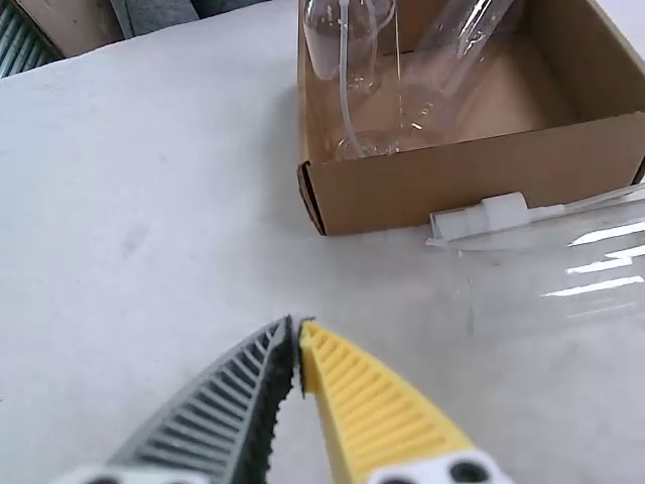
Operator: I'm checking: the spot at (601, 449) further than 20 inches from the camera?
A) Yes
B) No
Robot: B
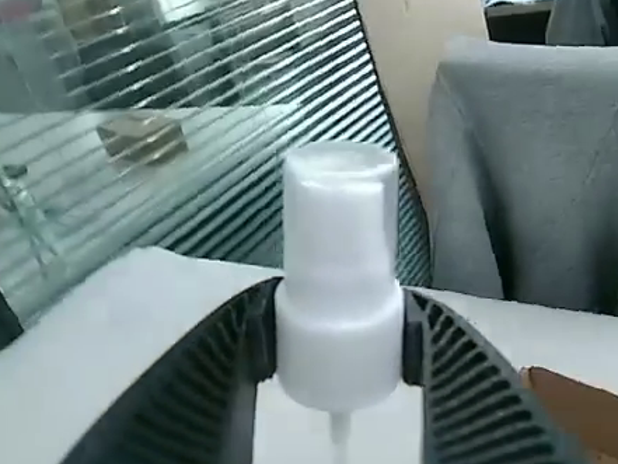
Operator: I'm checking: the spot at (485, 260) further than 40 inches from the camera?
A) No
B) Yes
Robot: A
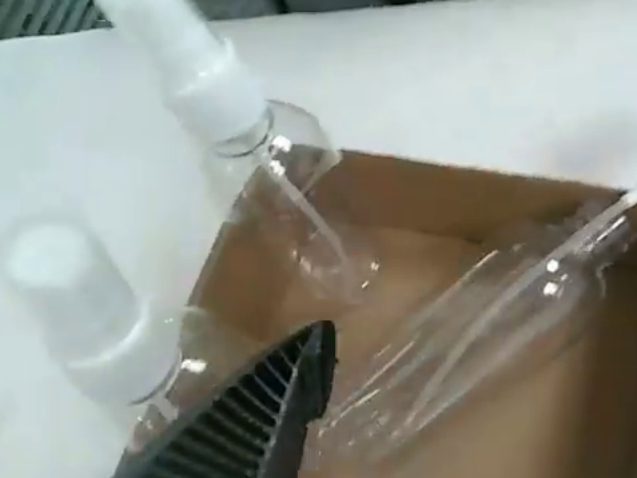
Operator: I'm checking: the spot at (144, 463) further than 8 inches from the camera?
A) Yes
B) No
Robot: B
